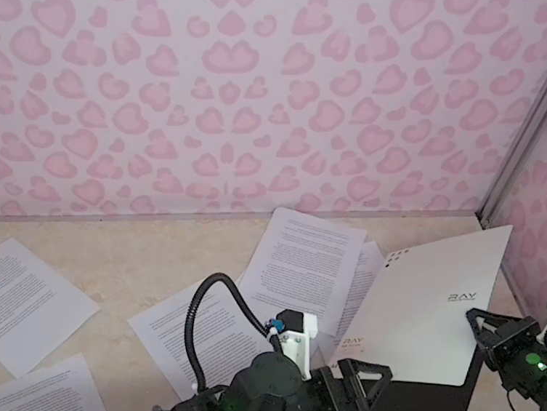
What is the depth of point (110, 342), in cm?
103.0
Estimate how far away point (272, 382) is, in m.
0.57
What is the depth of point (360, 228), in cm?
122.2
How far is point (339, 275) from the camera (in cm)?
112.8
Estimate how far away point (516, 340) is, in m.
0.67
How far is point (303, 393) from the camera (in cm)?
65.1
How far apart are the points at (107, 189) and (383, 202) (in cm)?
63.2
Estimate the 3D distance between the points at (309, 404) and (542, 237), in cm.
74.8
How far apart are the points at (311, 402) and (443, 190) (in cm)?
78.0
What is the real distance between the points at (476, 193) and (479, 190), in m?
0.01
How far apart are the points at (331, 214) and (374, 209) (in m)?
0.10
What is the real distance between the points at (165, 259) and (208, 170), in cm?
21.3
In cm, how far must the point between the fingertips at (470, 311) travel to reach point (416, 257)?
24.3
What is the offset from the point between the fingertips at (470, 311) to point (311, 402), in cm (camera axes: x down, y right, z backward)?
9.7, -25.1, 12.3
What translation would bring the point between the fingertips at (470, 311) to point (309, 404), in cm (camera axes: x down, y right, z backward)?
9.9, -25.3, 12.5
